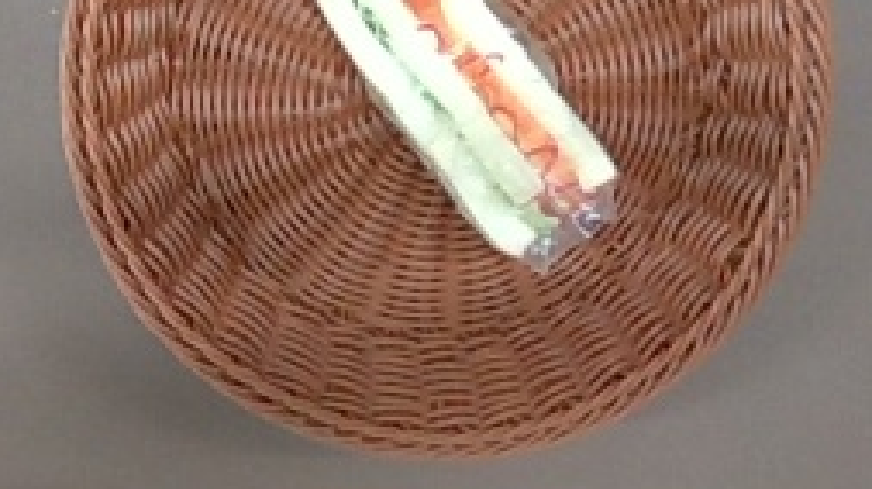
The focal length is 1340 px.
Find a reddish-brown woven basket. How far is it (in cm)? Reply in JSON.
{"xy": [277, 235], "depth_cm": 56.8}
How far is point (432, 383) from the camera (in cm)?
56.7
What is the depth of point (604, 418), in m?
0.547
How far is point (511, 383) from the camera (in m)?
0.565
